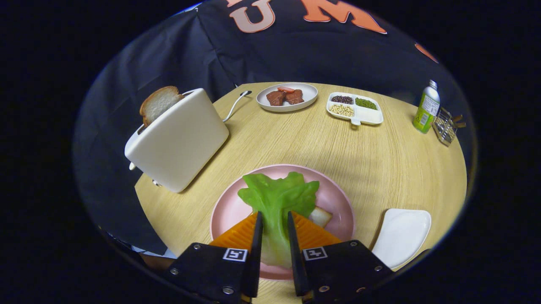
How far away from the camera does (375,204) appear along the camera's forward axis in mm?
170

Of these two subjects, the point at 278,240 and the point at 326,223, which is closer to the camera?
the point at 278,240

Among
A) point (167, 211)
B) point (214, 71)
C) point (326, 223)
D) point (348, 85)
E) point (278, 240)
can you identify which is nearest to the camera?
point (278, 240)

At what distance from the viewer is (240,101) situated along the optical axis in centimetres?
51.9

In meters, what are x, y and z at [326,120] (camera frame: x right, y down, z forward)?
(0.131, -0.109, 0.328)

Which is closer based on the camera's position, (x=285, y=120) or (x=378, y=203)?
(x=378, y=203)

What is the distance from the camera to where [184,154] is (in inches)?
9.34

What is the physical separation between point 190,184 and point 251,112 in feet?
1.014

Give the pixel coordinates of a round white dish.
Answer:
(287, 104)

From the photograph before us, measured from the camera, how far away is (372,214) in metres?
0.161

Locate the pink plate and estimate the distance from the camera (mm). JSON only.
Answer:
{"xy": [336, 202], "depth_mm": 174}

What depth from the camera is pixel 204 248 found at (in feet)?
0.195

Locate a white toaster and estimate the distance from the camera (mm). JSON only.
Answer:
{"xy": [180, 139], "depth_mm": 218}

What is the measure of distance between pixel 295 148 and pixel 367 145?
16.1 cm

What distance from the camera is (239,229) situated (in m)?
0.102

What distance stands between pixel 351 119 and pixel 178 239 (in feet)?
1.658

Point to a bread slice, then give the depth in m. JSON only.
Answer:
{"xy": [321, 216], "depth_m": 0.160}

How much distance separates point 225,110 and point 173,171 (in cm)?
37.5

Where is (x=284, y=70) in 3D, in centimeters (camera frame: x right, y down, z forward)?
(5.4, -56.6, 64.1)

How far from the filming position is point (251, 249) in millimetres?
73

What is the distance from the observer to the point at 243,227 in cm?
10.7

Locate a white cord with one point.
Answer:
(234,106)

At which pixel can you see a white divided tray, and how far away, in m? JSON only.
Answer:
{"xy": [367, 116], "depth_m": 0.286}
